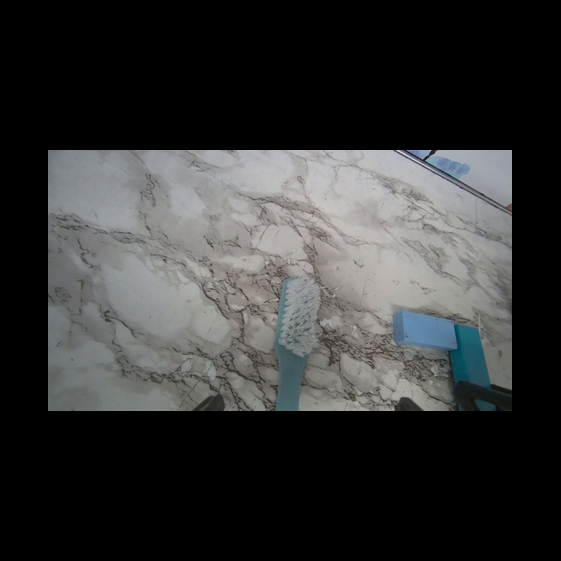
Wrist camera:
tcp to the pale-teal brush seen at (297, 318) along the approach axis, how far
Approx. 7.4 centimeters.
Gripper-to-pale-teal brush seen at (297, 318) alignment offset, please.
Left by 0.8 centimeters, up by 0.2 centimeters.
